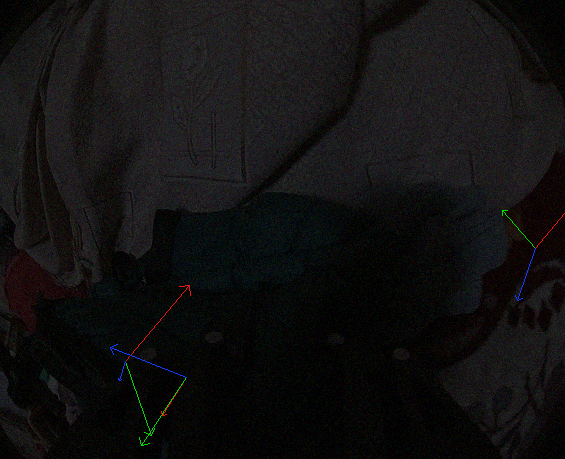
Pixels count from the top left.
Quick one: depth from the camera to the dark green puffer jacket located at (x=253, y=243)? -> 0.15 m
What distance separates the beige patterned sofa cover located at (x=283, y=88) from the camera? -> 0.13 m
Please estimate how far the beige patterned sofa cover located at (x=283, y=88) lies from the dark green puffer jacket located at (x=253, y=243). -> 0.12 m
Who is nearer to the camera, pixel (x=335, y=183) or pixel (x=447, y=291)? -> pixel (x=447, y=291)
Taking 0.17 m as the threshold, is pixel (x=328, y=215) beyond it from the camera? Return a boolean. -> false
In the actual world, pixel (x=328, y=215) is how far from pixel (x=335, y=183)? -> 0.07 m
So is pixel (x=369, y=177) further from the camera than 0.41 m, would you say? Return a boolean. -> false
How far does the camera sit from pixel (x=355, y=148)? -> 0.17 m
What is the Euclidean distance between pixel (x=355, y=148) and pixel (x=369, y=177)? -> 0.03 m
